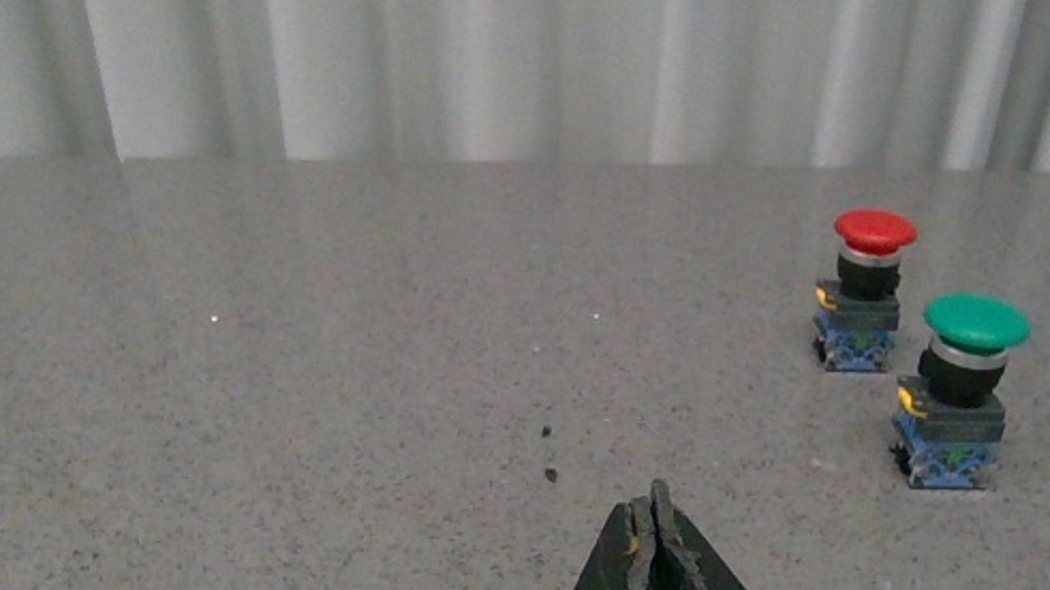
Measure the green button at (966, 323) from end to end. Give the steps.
Actual size ≈ 3.6 cm
Opposite edges: (929, 323), (1029, 323)
Size in pixels = 1029 − 929 = 100 px
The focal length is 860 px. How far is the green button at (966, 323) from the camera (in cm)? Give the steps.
Distance = focal length × actual size ÷ size in pixels = 860 × 3.6 ÷ 100 = 31.0 cm
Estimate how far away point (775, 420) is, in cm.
39.4
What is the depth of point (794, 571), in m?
0.308
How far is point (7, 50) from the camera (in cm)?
71.4
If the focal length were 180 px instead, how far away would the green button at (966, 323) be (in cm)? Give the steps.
Distance = focal length × actual size ÷ size in pixels = 180 × 3.6 ÷ 100 = 6.5 cm
